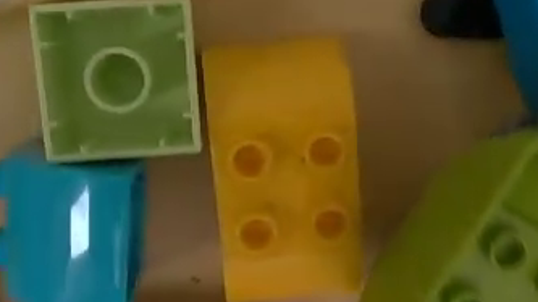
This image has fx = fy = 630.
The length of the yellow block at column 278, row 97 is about 5.8cm.
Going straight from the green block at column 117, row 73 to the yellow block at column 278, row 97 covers 3.5cm.
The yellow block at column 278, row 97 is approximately 3.1cm in width.
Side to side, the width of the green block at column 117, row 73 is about 3.2cm.
